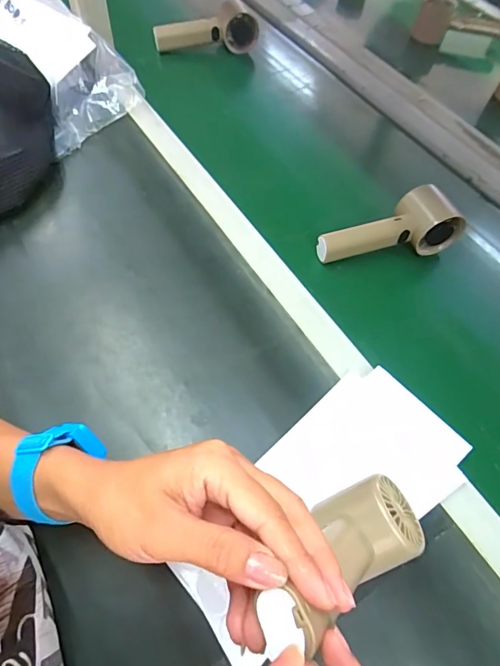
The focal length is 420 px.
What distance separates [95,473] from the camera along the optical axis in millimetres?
233

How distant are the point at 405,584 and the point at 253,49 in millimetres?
755

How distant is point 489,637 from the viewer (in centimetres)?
29.8

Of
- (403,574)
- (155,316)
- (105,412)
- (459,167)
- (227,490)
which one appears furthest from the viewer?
(459,167)

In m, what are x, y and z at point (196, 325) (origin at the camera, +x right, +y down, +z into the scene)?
(-0.053, -0.008, 0.422)

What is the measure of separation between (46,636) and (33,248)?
368 millimetres

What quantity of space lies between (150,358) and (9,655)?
0.23m

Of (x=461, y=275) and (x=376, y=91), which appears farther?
(x=376, y=91)

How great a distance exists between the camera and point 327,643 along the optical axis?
183mm

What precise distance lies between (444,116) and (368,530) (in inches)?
23.81

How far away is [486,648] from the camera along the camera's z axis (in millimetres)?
295

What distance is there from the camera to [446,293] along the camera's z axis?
1.672 feet

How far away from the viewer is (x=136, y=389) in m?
0.39

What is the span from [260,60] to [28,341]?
1.894ft

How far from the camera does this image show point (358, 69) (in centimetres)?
67.5

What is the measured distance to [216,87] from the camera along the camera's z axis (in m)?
0.66

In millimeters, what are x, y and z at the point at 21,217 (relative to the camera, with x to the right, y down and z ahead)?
(-259, -131, 479)

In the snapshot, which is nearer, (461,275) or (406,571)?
(406,571)

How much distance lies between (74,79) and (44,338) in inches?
15.05

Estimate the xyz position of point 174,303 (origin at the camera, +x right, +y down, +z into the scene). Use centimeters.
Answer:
(-7.8, -3.0, 43.3)

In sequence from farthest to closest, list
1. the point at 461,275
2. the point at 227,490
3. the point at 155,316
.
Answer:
the point at 461,275 → the point at 155,316 → the point at 227,490

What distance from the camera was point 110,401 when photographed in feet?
1.25
